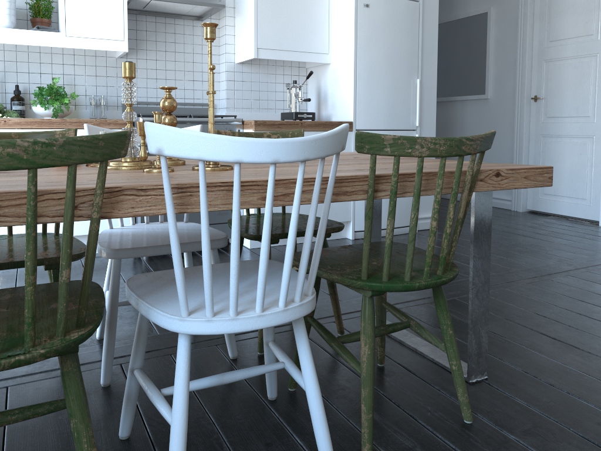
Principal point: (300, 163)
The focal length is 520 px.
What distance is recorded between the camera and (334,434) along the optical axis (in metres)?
1.41

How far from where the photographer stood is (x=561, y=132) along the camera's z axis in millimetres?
4835

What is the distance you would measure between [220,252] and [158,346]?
1.48 metres

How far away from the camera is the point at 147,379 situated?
1.28 metres

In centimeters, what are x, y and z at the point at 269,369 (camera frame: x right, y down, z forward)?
(-8, 54, 135)

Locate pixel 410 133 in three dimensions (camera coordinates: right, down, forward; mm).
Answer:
(857, -235, 4024)

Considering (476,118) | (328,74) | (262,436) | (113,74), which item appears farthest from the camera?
(476,118)

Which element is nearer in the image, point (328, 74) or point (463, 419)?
point (463, 419)

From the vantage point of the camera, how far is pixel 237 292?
106 cm

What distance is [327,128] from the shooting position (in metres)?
3.68

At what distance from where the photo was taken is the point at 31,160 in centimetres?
84

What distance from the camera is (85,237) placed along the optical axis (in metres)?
3.36

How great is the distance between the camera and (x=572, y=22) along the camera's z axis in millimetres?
4708

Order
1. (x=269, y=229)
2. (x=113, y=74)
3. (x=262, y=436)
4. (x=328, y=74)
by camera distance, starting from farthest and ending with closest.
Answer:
(x=328, y=74) → (x=113, y=74) → (x=262, y=436) → (x=269, y=229)

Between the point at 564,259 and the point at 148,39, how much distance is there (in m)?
3.27

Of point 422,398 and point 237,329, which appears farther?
point 422,398

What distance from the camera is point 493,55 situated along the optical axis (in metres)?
5.45

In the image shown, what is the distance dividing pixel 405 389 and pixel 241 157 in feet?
3.57

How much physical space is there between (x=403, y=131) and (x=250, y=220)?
2.13 m

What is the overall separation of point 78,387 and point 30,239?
0.34m

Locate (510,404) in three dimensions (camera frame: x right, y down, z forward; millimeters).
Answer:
(637, 729, 1568)

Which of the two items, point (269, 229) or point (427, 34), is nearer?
point (269, 229)

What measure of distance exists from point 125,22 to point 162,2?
297 millimetres
